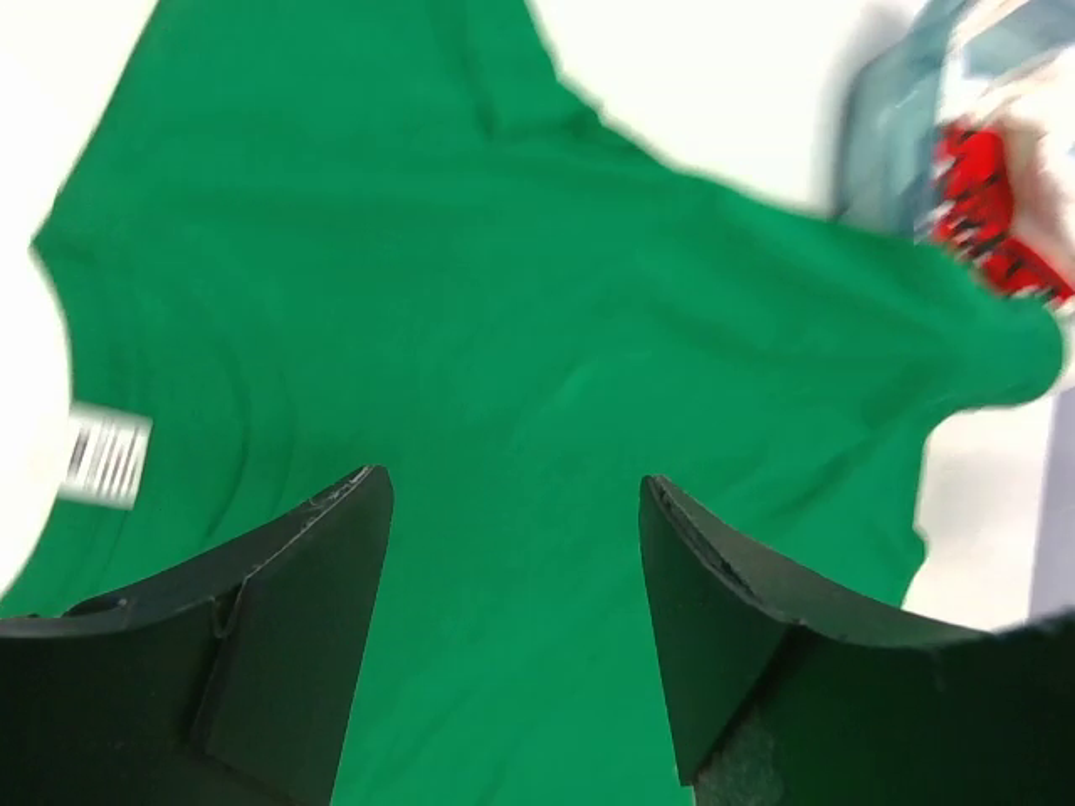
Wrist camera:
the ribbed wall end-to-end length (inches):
can't see any ribbed wall
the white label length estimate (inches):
1.6
